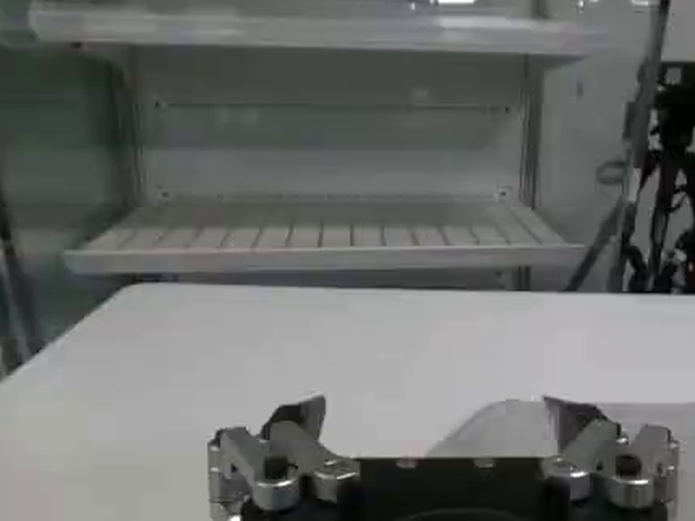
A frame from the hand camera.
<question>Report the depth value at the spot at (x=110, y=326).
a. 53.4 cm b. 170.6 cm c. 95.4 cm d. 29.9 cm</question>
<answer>a</answer>
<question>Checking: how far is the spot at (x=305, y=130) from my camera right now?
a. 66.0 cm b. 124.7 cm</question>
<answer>b</answer>
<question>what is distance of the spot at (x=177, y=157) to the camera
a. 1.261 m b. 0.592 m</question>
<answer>a</answer>
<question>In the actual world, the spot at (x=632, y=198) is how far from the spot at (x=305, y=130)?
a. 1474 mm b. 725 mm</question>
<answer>b</answer>
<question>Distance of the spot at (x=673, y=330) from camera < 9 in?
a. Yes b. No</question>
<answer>b</answer>
